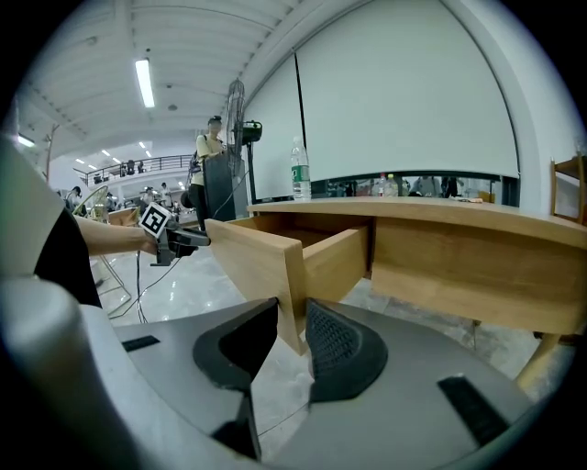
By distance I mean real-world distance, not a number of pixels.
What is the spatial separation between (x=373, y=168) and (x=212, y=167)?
165.4 centimetres

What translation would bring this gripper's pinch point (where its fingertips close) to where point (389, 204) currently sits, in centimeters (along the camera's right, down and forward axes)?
(10.4, -8.2, 1.7)

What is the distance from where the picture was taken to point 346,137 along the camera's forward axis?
3.311 ft

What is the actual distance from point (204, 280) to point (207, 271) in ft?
0.450

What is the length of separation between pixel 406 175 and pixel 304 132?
1.107 metres

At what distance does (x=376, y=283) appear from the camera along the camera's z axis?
0.182 metres

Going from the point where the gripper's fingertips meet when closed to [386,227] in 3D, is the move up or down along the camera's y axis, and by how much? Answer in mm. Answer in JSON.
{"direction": "up", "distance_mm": 60}

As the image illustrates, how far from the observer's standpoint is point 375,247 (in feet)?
0.579

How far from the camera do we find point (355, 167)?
1.028 metres

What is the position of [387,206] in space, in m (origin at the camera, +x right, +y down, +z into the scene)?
(0.096, -0.027, 0.125)

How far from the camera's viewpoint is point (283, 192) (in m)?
1.839

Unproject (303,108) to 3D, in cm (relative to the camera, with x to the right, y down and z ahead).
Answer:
(10.3, -138.2, 124.5)

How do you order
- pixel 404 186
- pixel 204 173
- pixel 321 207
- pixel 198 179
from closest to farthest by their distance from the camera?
1. pixel 321 207
2. pixel 404 186
3. pixel 204 173
4. pixel 198 179

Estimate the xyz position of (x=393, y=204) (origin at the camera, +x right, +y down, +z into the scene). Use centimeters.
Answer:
(10.0, -2.9, 12.0)

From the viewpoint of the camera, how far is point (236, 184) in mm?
1518

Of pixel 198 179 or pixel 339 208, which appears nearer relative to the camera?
pixel 339 208

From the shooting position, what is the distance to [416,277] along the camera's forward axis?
138 millimetres

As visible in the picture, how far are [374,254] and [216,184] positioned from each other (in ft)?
5.700

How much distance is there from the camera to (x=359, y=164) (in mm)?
993

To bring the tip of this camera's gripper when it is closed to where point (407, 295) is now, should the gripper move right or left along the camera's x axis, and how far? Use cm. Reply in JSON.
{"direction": "right", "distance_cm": 16.2}

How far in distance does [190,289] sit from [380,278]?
988mm

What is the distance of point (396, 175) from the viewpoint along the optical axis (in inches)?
32.31

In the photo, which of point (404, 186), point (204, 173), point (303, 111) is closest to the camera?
point (404, 186)

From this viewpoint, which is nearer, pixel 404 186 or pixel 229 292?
pixel 229 292

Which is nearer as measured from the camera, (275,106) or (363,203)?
(363,203)

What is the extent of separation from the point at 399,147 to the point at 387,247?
1025 mm

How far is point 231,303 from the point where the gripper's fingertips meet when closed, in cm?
67.6
